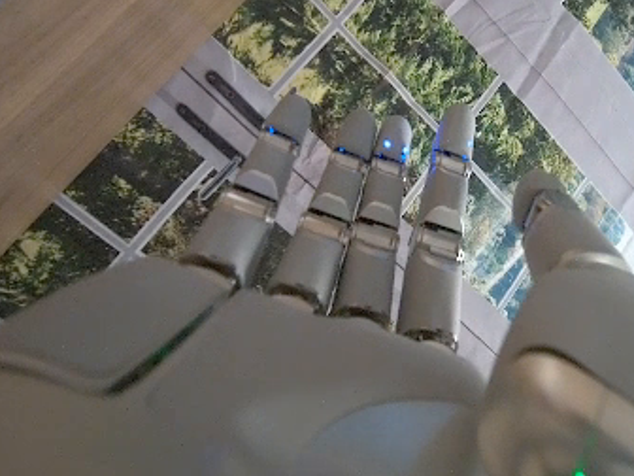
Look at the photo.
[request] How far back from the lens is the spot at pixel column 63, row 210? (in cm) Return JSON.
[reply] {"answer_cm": 50.1}
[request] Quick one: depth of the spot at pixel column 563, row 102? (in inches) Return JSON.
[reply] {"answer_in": 21.1}
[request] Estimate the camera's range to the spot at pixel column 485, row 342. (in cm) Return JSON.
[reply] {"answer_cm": 55.3}
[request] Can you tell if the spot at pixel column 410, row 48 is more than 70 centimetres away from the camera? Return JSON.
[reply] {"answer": false}
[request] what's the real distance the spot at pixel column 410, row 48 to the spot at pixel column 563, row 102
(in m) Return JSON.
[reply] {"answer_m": 0.240}
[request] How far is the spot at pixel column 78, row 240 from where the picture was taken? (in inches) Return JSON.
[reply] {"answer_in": 19.9}
